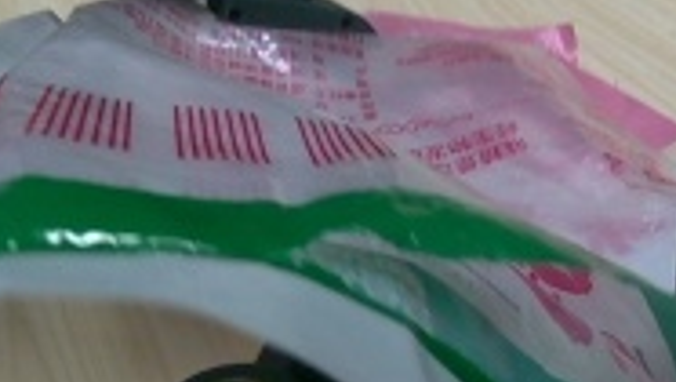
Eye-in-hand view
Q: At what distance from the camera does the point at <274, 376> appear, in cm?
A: 7.3 cm from the camera.
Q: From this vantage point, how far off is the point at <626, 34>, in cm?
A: Looks like 30.9 cm.
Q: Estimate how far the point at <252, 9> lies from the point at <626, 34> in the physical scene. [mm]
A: Straight line: 184 mm.
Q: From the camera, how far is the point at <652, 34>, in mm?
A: Maybe 306 mm.
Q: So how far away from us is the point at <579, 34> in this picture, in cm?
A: It's about 31.5 cm away.
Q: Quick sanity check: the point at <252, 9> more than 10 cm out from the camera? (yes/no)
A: yes
